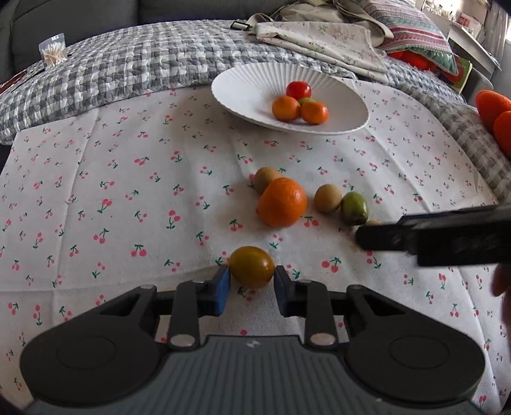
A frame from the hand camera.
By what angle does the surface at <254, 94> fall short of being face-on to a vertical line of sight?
22 degrees
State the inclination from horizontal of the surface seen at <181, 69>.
37 degrees
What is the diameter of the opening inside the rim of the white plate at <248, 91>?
20.4 cm
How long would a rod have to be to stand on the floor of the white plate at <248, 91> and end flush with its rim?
3.5 cm
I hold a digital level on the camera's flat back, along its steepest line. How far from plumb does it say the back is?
53 degrees
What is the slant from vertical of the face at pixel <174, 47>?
78 degrees
